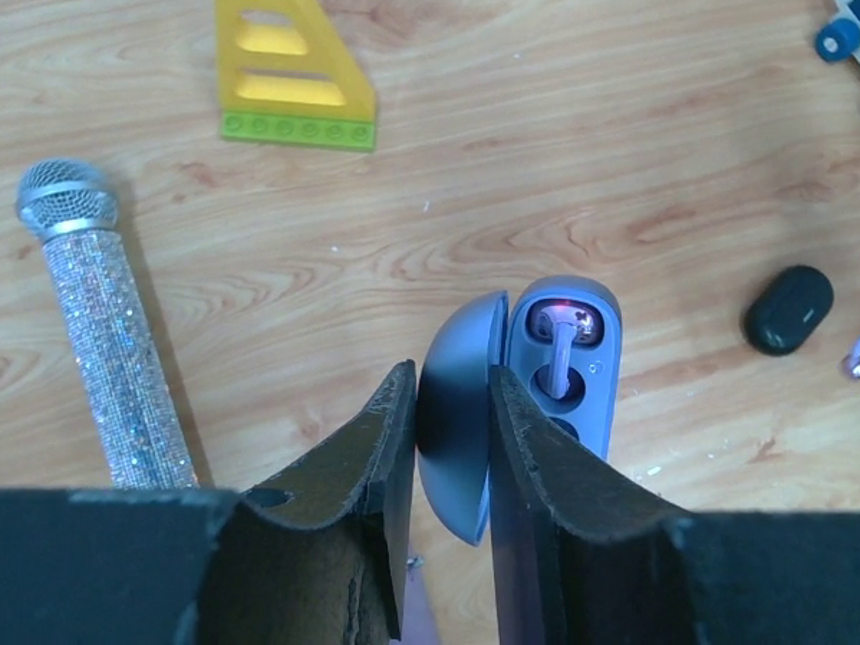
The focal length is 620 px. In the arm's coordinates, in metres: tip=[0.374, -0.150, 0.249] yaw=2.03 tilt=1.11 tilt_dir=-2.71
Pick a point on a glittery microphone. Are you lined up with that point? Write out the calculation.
Glittery microphone: at (65, 196)
Going straight down, the gripper lands at: (453, 378)
Error right in the image ≈ -0.202 m
Error up in the image ≈ 0.114 m
Image right, in the arm's axes = (cos(yaw), sin(yaw)) = (cos(2.03), sin(2.03)) = (-0.443, 0.896)
Image up, in the arm's axes = (-sin(yaw), cos(yaw)) = (-0.896, -0.443)
Move = error right × image right + error up × image up = -0.202 × (-0.443, 0.896) + 0.114 × (-0.896, -0.443) = (-0.013, -0.231) m
Target = tip + move = (0.374, -0.150) + (-0.013, -0.231) = (0.361, -0.381) m
Distance to move = √((-0.013)² + (-0.231)²) = 0.231 m
Lined up (within 0.02 m)? 0.231 ≥ 0.02, so no
